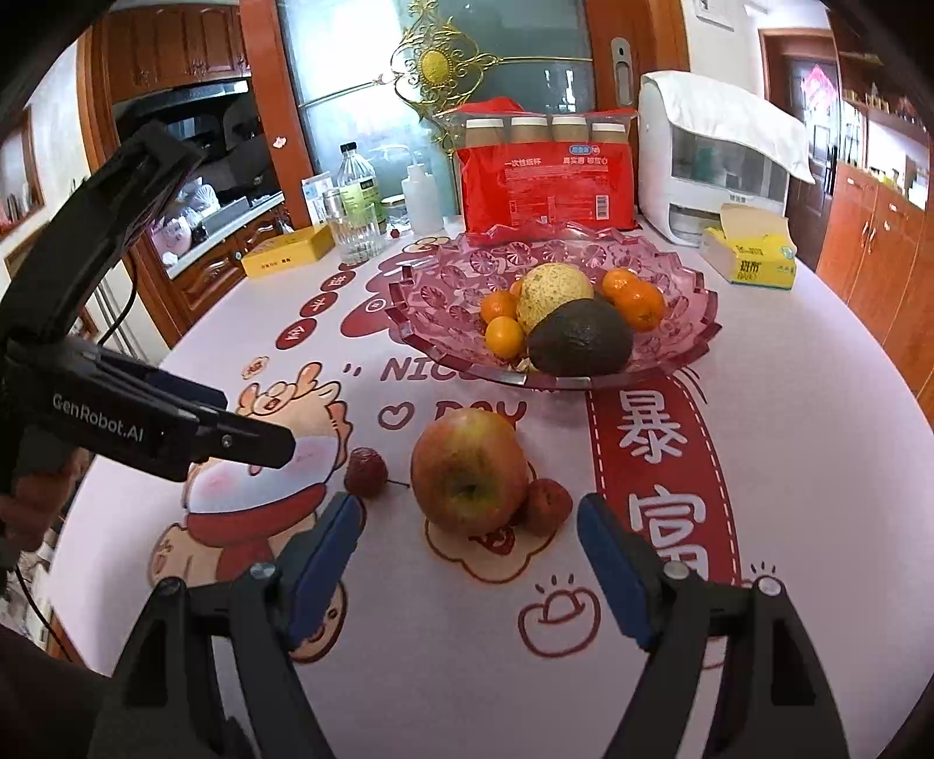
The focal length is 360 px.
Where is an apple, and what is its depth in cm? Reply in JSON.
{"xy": [468, 459], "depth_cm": 16.7}
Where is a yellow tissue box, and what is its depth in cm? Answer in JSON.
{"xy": [296, 249], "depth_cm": 56.3}
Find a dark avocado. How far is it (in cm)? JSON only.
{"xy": [585, 338], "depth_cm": 20.7}
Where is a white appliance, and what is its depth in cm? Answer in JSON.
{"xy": [715, 143], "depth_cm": 32.4}
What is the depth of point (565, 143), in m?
0.408
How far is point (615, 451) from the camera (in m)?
0.231
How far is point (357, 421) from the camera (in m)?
0.282
